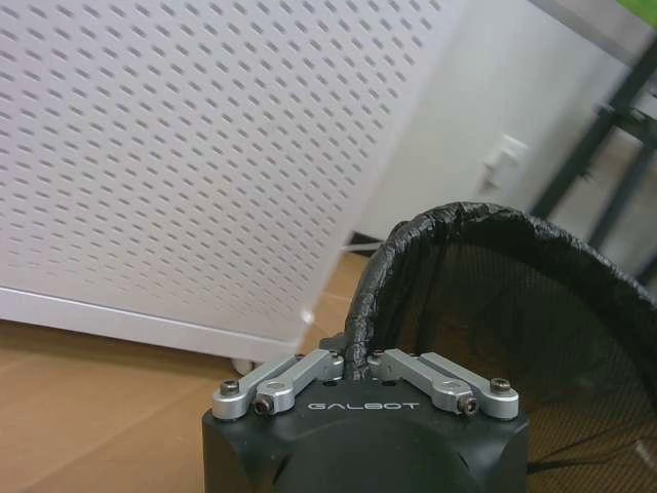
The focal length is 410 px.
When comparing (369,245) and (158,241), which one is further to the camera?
(369,245)

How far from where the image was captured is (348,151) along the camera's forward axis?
439 millimetres

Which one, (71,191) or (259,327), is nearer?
(71,191)

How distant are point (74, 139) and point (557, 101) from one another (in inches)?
38.63

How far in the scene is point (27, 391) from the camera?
0.455 meters

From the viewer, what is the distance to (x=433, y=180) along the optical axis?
988 millimetres

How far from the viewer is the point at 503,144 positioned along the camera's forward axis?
962 millimetres

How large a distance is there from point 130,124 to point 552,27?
878 mm

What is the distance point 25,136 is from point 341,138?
296mm

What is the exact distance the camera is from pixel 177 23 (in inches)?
13.54

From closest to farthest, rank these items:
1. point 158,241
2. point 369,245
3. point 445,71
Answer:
point 158,241 < point 445,71 < point 369,245

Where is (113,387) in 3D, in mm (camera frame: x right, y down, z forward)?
(-272, 169, 507)

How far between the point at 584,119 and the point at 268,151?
2.945 ft

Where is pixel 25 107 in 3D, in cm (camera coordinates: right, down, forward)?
(-26.7, -12.9, 35.4)

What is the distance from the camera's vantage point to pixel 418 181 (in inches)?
38.74

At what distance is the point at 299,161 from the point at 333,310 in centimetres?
46.2

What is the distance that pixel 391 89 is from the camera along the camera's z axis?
0.413 meters

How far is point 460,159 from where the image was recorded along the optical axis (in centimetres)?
97.1

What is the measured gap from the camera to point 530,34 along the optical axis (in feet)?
2.761

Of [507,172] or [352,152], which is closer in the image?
[352,152]

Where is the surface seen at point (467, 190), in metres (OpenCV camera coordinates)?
(0.350, -0.160, 1.023)

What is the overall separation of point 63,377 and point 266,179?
347 mm

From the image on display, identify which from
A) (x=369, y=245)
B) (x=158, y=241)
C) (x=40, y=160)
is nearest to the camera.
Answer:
(x=40, y=160)
